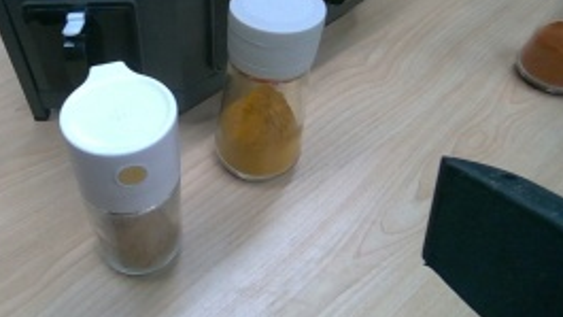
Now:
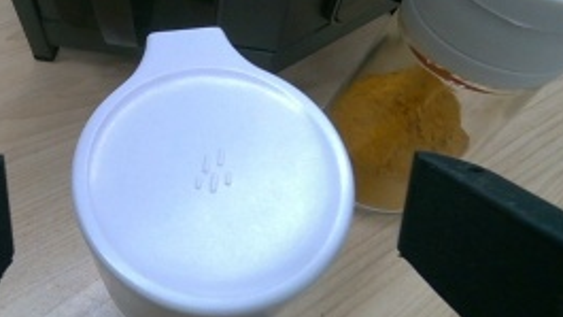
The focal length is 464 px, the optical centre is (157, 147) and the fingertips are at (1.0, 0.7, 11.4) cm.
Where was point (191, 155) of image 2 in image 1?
[110, 109]
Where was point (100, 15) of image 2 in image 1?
[72, 78]
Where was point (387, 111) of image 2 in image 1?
[250, 113]
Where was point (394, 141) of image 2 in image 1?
[256, 129]
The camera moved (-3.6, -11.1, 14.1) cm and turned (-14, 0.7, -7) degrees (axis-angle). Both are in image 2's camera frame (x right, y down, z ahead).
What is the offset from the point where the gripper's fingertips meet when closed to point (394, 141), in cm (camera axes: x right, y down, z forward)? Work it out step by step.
In image 1: (256, 129)
Lens distortion: small
With the camera's turn undone = (256, 129) rotated by (14, -0.7, 7) degrees = (262, 25)
Disparity in x = 262 - 394 = -132 px
Pixels from centre = 262 - 157 = 105 px
Depth = (focal length * move right - pixels from centre * move ahead) / disparity = (464 * (-3.6) - 105 * 14.1) / (-132) = (-1670.4 - 1480.5) / (-132) = -3150.9 / (-132) = 23.9 cm
Right of the camera = (x - centre x) * depth / focal length = (394 - 157) * 23.9 / 464 = 12.2 cm
Down from the camera = (y - centre y) * depth / focal length = (141 - 147) * 23.9 / 464 = -0.3 cm
From the fingertips = (right, down, depth) - fingertips = (12.2, -0.3, 23.9) - (1.0, 0.7, 11.4) = (11.2, -1.0, 12.5) cm
Between the fingers? no
